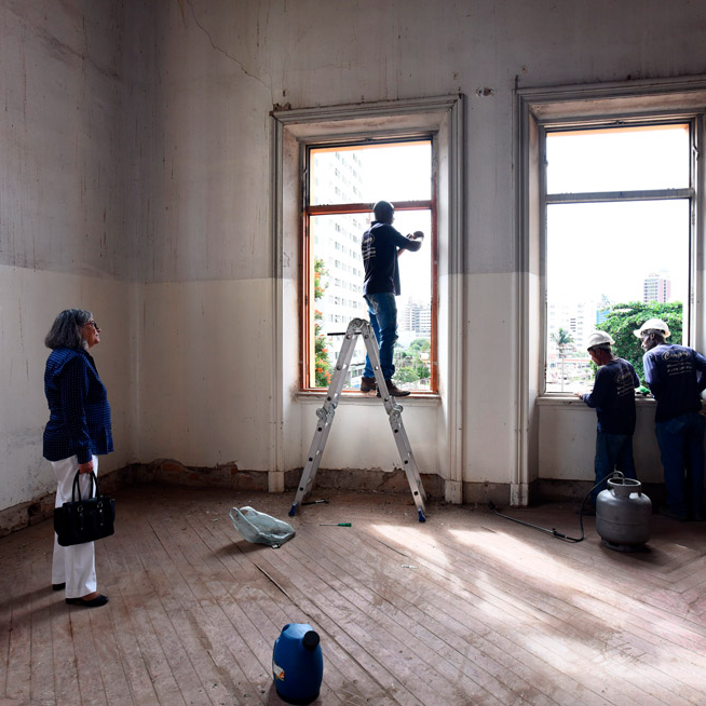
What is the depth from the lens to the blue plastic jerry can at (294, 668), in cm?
199.6
